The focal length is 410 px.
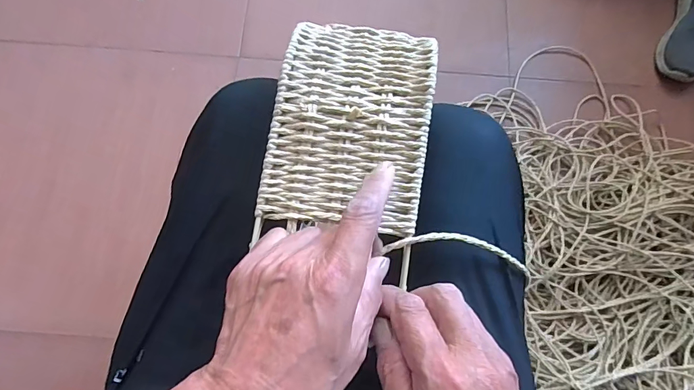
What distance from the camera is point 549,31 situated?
929mm

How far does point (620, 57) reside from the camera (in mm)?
895

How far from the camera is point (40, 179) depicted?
0.814 m

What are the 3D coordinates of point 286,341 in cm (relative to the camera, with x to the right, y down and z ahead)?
(-3.2, 7.8, 21.6)

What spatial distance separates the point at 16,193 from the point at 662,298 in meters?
1.211

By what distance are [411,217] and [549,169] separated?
23.47 inches

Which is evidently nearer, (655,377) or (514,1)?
(655,377)

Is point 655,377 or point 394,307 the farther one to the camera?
point 655,377

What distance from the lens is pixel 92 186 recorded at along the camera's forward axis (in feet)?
2.672

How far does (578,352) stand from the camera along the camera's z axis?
0.719 m

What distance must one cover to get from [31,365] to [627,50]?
1.381 m

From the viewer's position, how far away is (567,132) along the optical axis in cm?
82.0

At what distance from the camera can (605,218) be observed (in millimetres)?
711

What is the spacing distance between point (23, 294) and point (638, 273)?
111.4 cm

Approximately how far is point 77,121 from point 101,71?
0.115 meters

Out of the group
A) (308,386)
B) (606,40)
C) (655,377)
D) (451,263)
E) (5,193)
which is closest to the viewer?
(308,386)

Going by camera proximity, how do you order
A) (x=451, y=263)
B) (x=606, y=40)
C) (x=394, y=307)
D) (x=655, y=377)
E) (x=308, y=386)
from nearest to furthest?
(x=308, y=386) → (x=394, y=307) → (x=451, y=263) → (x=655, y=377) → (x=606, y=40)

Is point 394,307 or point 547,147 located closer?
point 394,307

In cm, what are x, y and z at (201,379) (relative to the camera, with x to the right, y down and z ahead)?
(-8.0, 10.2, 22.6)

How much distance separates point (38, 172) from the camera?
818mm

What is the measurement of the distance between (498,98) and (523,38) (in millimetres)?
181

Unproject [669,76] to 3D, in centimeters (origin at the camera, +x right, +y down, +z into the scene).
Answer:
(67.4, -24.7, 85.5)

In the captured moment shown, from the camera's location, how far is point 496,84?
869mm
